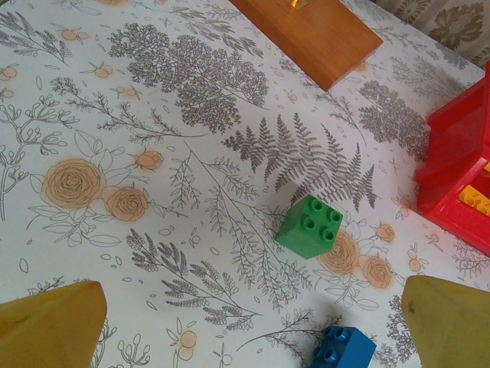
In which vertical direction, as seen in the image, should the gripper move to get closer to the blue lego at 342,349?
Down.
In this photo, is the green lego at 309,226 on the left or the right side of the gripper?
Right.
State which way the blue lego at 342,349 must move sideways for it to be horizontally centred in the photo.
Left.
